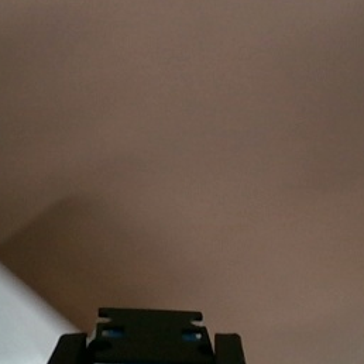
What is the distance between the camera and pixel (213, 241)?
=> 41.8 cm
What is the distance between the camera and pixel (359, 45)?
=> 36.5 cm
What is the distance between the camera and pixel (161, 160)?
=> 38.4 cm
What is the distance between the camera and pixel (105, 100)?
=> 36.1 cm
